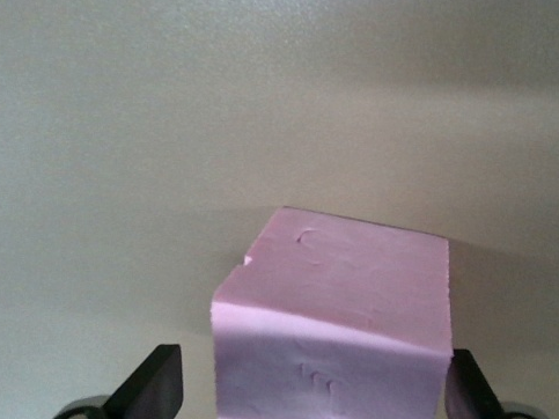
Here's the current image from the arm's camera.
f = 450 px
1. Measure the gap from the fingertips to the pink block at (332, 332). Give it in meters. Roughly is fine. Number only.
0.06
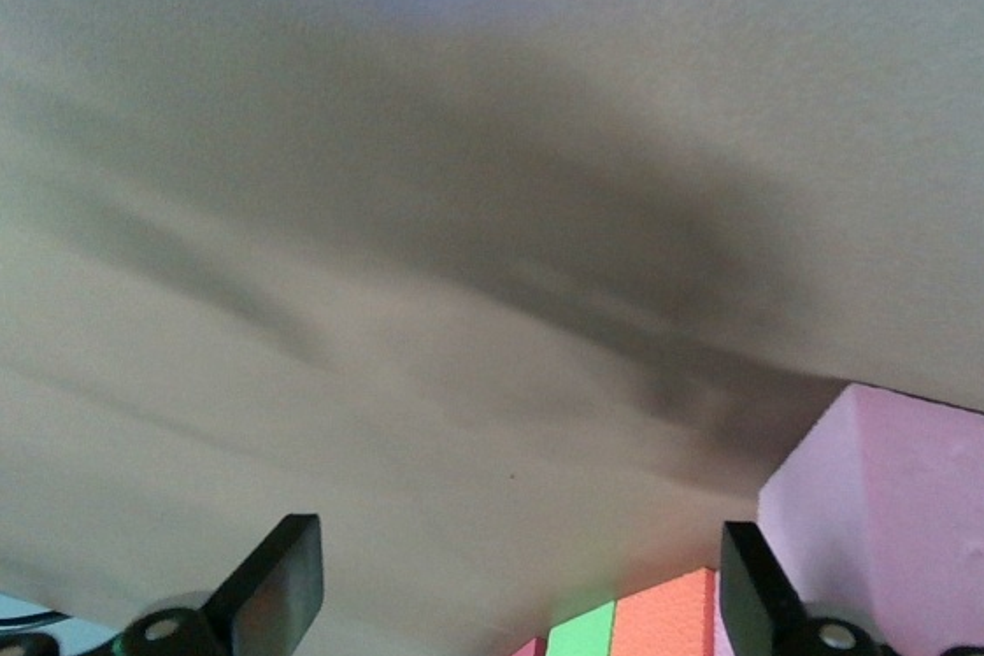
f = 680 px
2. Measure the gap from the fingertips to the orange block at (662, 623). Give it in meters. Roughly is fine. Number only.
0.11
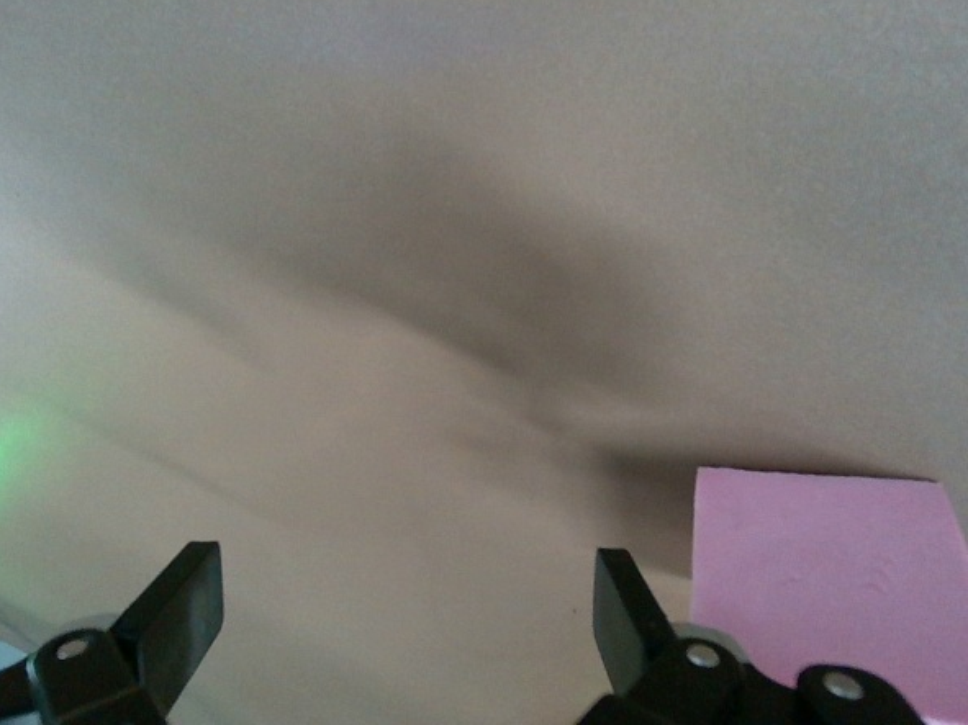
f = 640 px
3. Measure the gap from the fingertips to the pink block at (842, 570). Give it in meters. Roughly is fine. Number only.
0.10
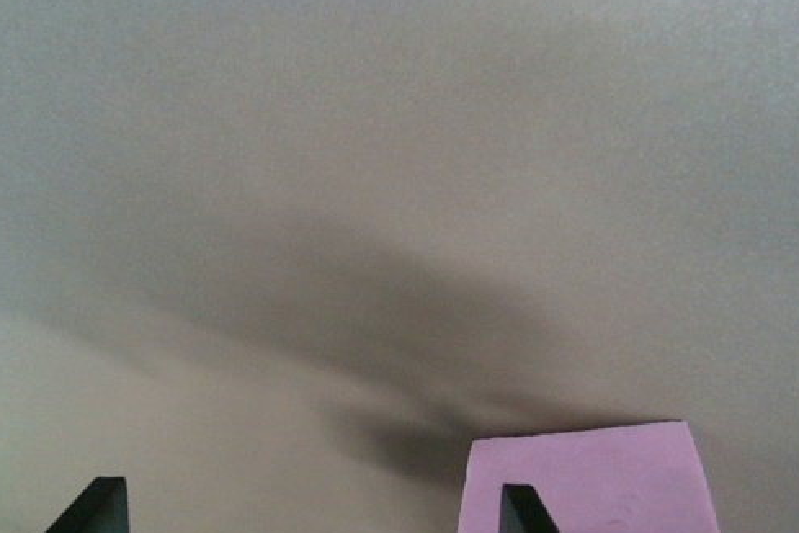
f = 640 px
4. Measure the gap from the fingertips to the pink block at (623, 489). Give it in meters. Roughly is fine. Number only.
0.08
